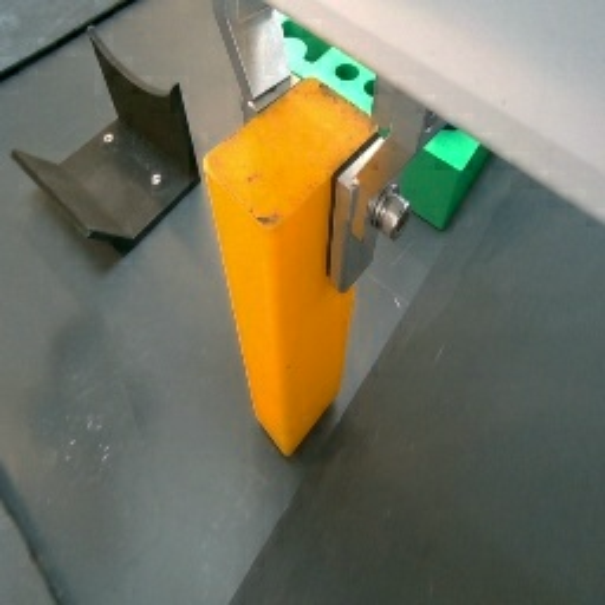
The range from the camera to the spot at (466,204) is 31.2 cm.
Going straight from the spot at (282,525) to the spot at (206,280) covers 15.5 cm.
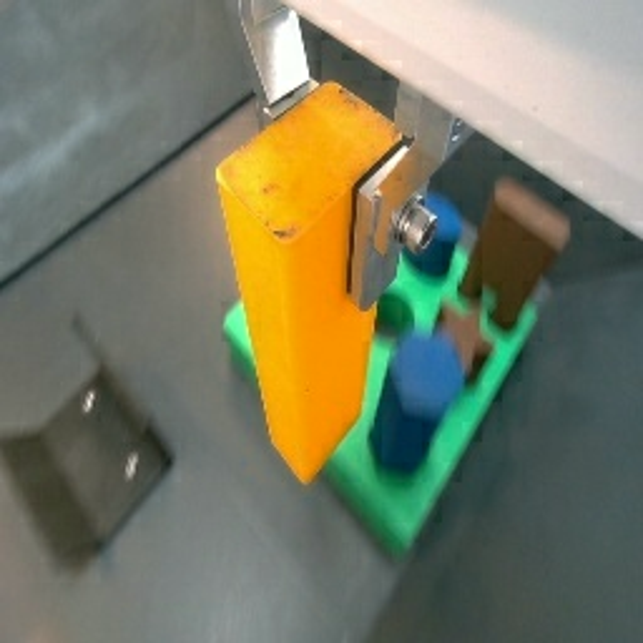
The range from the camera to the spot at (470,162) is 49.0 cm.
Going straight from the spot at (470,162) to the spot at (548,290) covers 15.2 cm.
